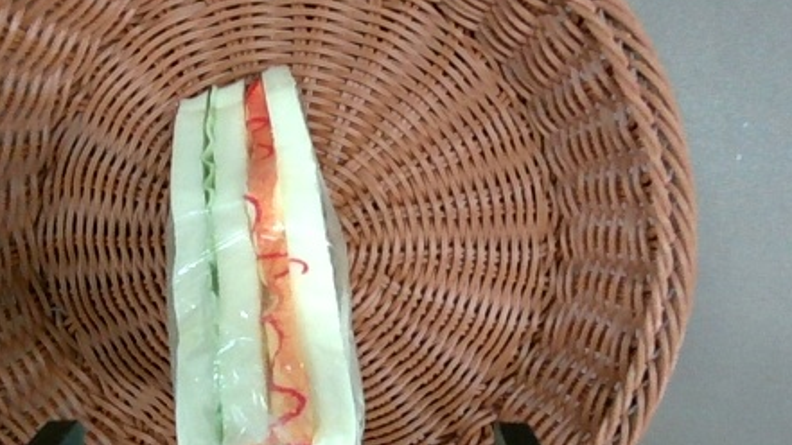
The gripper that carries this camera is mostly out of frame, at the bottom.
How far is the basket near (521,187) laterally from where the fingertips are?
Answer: Just about 85 mm to the right.
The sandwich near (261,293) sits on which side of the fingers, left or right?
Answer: That's left.
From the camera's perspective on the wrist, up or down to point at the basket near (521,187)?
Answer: That's a move up.
